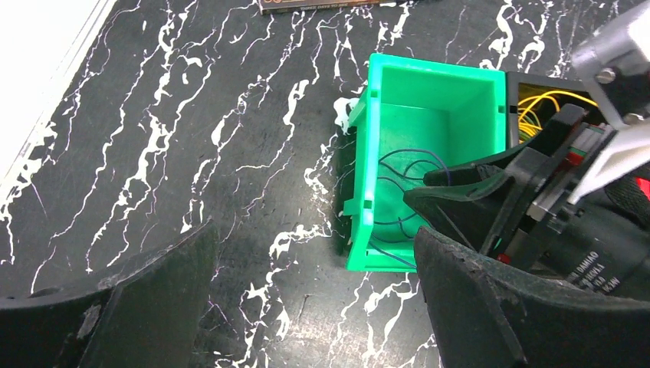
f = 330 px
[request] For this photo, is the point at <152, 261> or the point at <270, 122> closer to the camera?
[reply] The point at <152, 261>
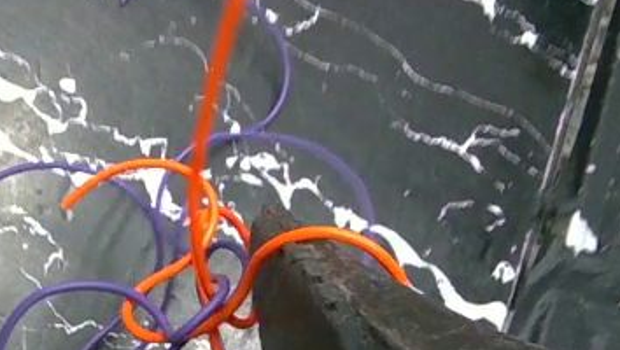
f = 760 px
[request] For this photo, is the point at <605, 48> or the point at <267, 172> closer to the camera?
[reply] The point at <267, 172>
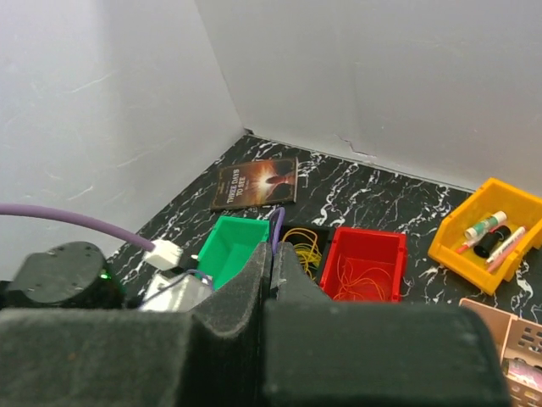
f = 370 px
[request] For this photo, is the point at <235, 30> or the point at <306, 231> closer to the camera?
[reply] The point at <306, 231>
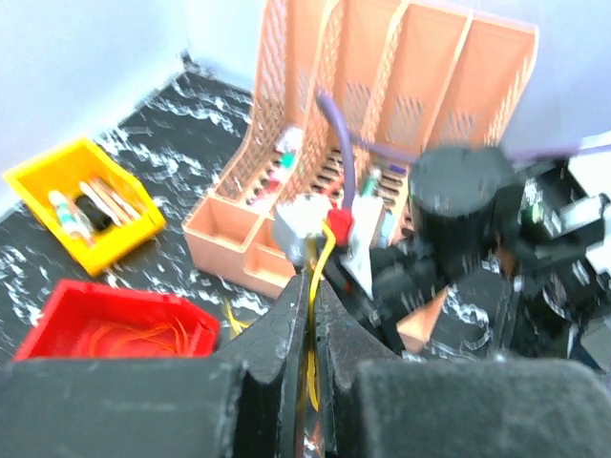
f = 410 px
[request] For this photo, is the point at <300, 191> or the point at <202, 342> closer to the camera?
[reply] The point at <202, 342>
